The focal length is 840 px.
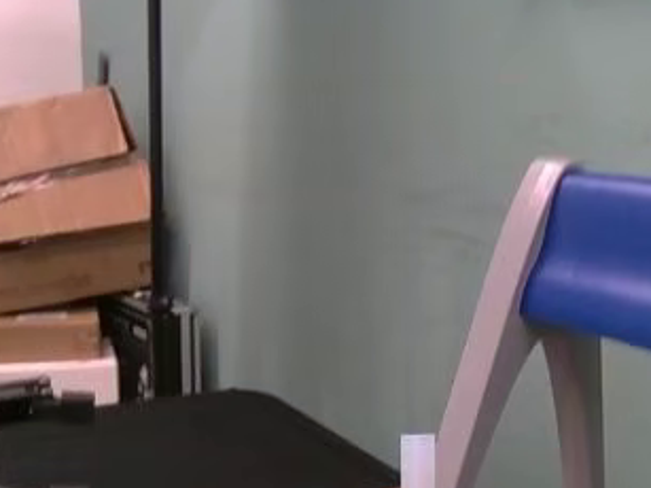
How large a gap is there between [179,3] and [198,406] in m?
1.25

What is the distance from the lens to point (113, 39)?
238.9 centimetres

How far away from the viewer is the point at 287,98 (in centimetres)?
146.3

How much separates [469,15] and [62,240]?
117.5 cm

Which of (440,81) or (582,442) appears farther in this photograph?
(440,81)

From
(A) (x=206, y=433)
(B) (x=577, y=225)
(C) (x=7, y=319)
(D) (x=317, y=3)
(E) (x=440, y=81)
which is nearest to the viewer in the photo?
(B) (x=577, y=225)

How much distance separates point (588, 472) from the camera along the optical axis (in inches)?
16.63

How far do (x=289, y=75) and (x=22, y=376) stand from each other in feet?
2.77

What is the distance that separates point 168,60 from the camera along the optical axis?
6.464 ft

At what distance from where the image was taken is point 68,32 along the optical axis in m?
2.68

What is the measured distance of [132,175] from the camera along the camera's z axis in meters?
1.93

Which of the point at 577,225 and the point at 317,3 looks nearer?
the point at 577,225

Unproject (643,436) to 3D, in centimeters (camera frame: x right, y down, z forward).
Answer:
(31.7, 19.1, 80.3)

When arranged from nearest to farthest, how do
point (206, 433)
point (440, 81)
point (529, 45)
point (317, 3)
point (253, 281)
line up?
point (206, 433) → point (529, 45) → point (440, 81) → point (317, 3) → point (253, 281)

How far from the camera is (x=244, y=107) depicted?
5.304 ft

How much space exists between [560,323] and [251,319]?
1321 millimetres

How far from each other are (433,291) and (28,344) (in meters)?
1.04

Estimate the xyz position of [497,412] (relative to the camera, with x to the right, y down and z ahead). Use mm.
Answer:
(80, 79, 380)

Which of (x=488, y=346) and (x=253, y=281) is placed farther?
(x=253, y=281)

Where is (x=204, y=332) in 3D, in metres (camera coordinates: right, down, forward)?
(-0.270, 0.201, 1.885)

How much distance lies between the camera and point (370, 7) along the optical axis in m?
1.22

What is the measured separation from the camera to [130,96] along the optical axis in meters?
2.29

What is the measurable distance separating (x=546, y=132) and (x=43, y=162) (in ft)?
4.17
